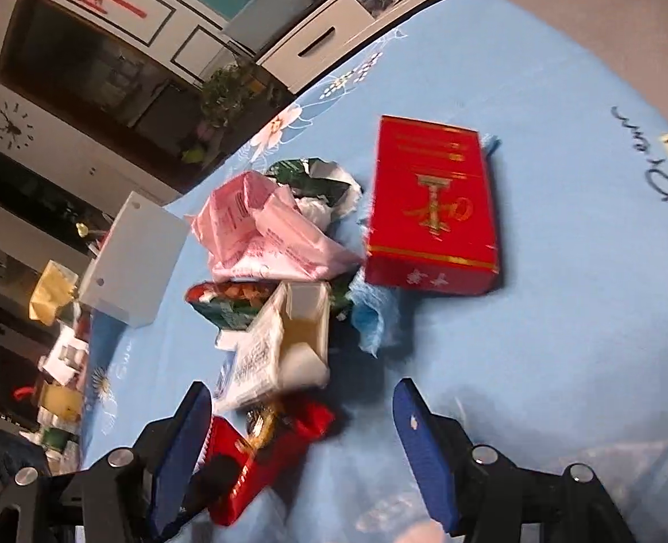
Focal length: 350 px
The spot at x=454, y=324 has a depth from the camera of 15.6 cm.
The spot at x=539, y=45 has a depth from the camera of 19.2 cm.
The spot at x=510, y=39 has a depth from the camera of 21.8 cm.
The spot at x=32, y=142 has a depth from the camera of 203.6 cm.
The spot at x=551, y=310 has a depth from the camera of 12.5 cm.
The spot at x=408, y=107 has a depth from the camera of 26.9 cm.
